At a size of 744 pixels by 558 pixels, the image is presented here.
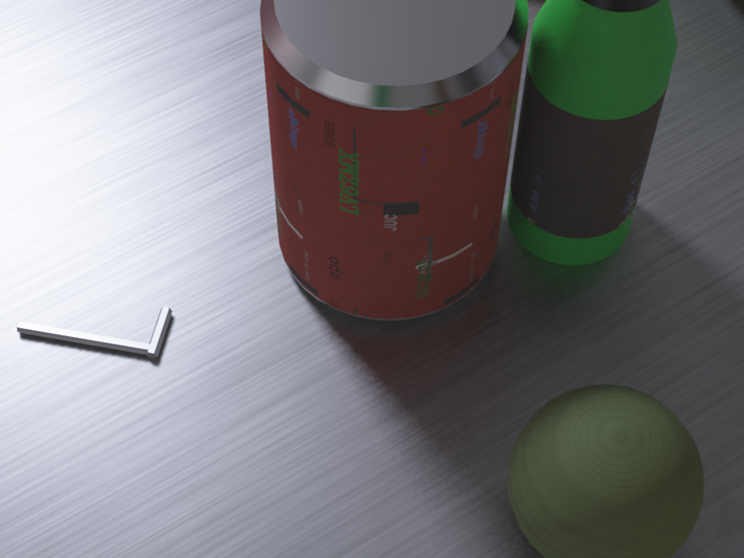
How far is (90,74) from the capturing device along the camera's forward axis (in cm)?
51.0

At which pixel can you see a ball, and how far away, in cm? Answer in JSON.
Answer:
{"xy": [605, 476], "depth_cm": 36.2}

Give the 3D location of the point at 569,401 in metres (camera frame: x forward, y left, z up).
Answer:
(0.379, -0.054, -0.033)

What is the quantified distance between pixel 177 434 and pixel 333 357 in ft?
0.180

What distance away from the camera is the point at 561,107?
40.4 cm

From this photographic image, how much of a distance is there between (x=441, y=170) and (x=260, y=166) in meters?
0.116

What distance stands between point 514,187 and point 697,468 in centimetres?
12.1

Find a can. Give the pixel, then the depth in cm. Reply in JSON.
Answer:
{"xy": [391, 144], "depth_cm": 37.4}

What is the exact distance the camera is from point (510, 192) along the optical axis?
0.464 metres

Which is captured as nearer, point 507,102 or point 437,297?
point 507,102

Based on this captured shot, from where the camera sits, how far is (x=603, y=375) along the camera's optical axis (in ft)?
1.440

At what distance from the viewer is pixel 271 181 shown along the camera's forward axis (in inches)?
19.00

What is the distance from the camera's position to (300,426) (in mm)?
428

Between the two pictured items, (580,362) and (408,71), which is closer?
(408,71)

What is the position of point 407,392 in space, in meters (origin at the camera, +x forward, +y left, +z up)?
(0.435, -0.011, -0.036)

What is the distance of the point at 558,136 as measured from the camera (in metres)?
0.414

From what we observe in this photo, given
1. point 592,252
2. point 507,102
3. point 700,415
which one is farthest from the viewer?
point 592,252

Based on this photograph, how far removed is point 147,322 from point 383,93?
132 mm

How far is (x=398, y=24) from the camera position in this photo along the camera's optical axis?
1.224 ft
